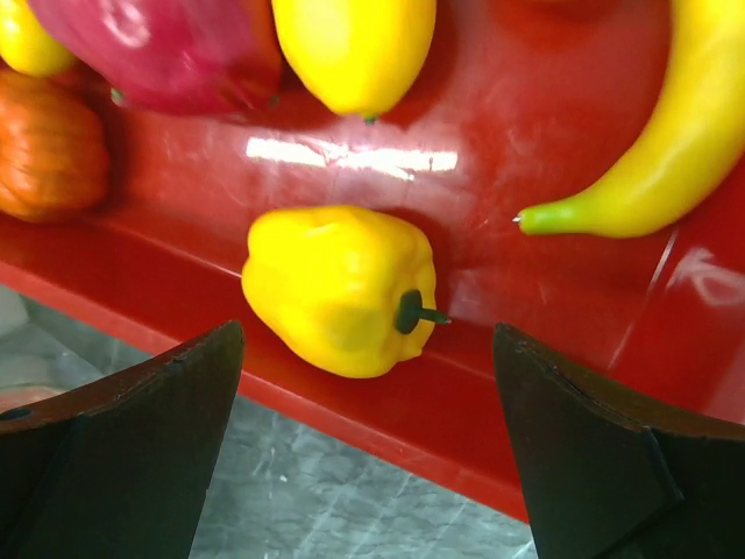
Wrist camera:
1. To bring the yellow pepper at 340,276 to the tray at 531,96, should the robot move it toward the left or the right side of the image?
Right
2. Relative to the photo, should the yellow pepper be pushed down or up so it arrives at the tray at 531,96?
Up
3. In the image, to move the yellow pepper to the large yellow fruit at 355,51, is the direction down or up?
Up
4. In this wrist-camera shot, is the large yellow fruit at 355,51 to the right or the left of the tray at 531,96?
Left
